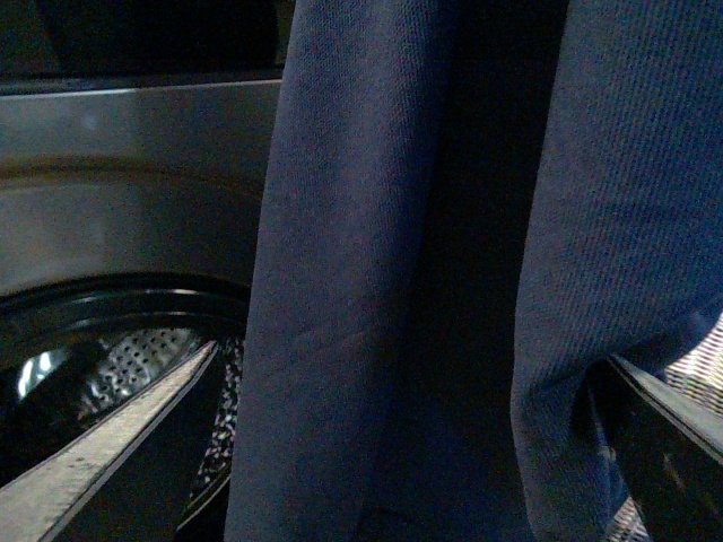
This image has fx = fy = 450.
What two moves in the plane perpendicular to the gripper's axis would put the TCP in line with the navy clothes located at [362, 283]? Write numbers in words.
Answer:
One centimetre left and zero centimetres up
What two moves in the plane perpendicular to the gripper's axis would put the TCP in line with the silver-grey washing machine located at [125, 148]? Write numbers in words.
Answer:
Thirteen centimetres left and one centimetre up
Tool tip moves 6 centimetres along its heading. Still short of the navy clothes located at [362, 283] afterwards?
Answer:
No
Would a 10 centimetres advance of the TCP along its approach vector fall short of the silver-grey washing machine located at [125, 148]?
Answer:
Yes
